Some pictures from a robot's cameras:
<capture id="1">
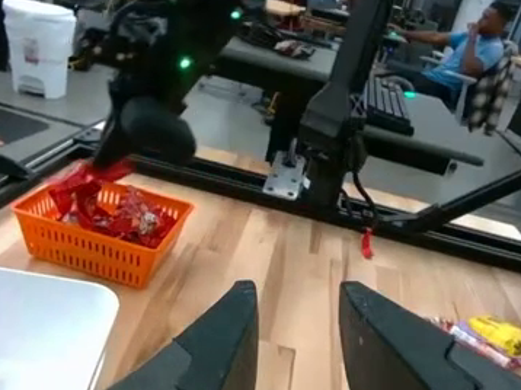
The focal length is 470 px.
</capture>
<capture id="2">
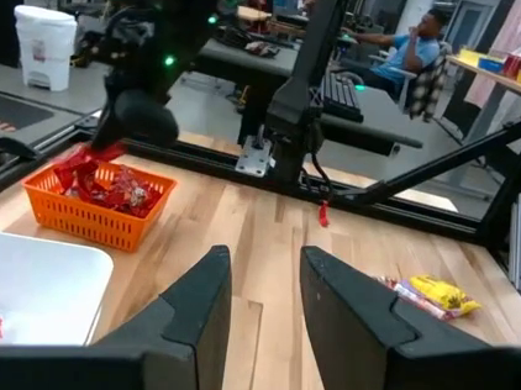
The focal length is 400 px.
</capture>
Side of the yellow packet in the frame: right.
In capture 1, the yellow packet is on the right.
